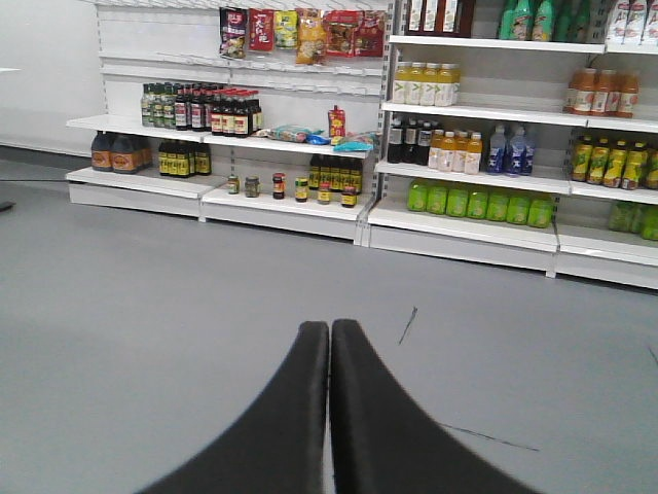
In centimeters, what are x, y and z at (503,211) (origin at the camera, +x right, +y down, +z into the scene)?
(87.2, -9.6, 249.2)

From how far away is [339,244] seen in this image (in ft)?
8.491

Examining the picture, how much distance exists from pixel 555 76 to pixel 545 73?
0.048 metres

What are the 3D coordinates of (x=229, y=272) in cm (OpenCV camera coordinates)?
(-42.0, 18.1, 224.6)

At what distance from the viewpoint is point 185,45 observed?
292.6 cm

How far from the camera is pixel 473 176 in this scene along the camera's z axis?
7.704 ft

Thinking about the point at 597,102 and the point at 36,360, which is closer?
the point at 36,360

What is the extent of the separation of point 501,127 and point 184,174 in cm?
177.6

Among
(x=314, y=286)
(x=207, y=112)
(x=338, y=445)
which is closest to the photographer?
(x=338, y=445)

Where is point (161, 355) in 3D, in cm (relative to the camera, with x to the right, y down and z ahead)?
(-52.8, 40.4, 166.1)

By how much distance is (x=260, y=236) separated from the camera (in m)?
2.649

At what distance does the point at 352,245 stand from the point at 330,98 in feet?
2.716

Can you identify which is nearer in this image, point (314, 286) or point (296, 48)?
point (314, 286)

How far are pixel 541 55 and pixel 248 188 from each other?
157.9cm

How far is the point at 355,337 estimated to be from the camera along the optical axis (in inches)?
4.24

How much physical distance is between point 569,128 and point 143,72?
2380 mm

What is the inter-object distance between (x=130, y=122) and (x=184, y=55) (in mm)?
526

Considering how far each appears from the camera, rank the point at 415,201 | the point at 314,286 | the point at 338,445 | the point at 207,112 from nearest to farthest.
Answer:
the point at 338,445 → the point at 314,286 → the point at 415,201 → the point at 207,112

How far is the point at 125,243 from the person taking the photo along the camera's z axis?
2504mm

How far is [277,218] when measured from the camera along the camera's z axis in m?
2.670

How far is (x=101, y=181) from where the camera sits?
116.49 inches

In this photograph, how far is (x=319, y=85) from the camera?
2763 mm

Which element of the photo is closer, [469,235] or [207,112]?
[469,235]
